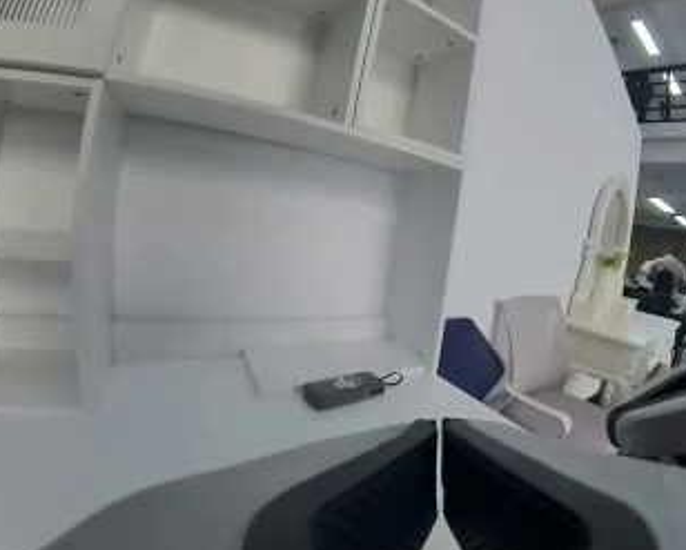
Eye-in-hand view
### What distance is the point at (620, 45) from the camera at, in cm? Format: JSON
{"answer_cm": 325.7}

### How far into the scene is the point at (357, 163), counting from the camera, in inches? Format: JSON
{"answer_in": 34.2}

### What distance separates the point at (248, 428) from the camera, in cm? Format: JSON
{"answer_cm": 55.6}

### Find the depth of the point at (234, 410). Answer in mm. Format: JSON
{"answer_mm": 600}

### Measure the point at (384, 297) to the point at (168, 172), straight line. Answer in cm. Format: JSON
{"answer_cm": 63.7}

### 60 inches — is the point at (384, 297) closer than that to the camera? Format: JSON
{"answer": true}

